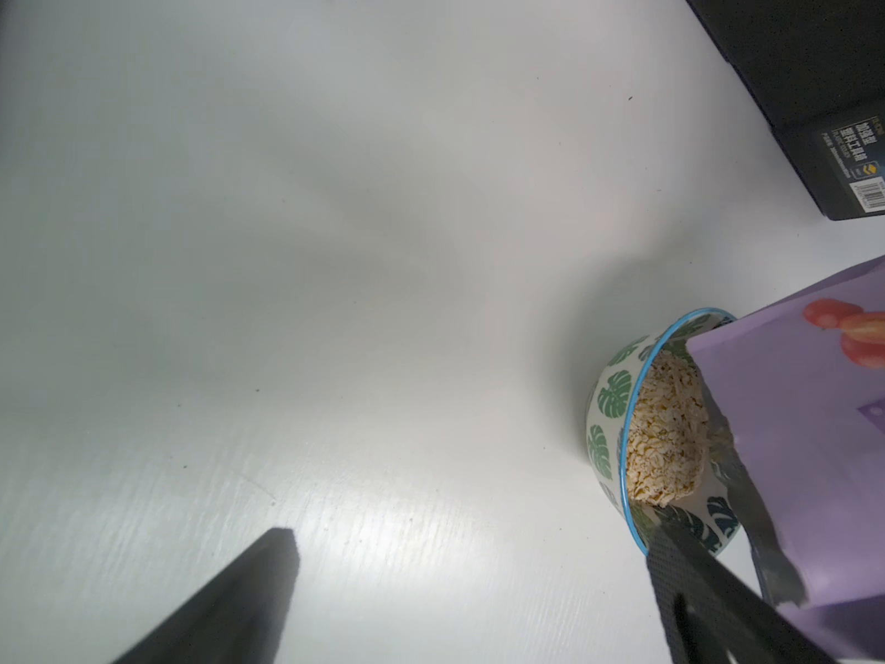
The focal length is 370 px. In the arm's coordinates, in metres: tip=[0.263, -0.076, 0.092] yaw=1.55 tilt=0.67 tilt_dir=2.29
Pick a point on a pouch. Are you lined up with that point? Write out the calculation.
Pouch: pixel (872, 415)
Spot straight below the gripper: (380, 448)
Error right in the image ≈ 0.132 m
Error up in the image ≈ 0.023 m
Image right, in the arm's axes = (cos(yaw), sin(yaw)) = (cos(1.55), sin(1.55)) = (0.021, 1.000)
Image up, in the arm's axes = (-sin(yaw), cos(yaw)) = (-1.000, 0.021)
Move = error right × image right + error up × image up = 0.132 × (0.021, 1.000) + 0.023 × (-1.000, 0.021) = (-0.020, 0.132) m
Target = tip + move = (0.263, -0.076) + (-0.020, 0.132) = (0.243, 0.056) m
Length of the move = √((-0.020)² + 0.132²) = 0.134 m
Lined up (within 0.02 m)? 0.134 ≥ 0.02, so no
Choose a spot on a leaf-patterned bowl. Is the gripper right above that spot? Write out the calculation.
Leaf-patterned bowl: pixel (613, 403)
Spot straight below the gripper: (380, 448)
Error right in the image ≈ 0.094 m
Error up in the image ≈ 0.017 m
Image right, in the arm's axes = (cos(yaw), sin(yaw)) = (cos(1.55), sin(1.55)) = (0.021, 1.000)
Image up, in the arm's axes = (-sin(yaw), cos(yaw)) = (-1.000, 0.021)
Move = error right × image right + error up × image up = 0.094 × (0.021, 1.000) + 0.017 × (-1.000, 0.021) = (-0.015, 0.094) m
Target = tip + move = (0.263, -0.076) + (-0.015, 0.094) = (0.248, 0.018) m
Length of the move = √((-0.015)² + 0.094²) = 0.095 m
Lined up (within 0.02 m)? 0.095 ≥ 0.02, so no
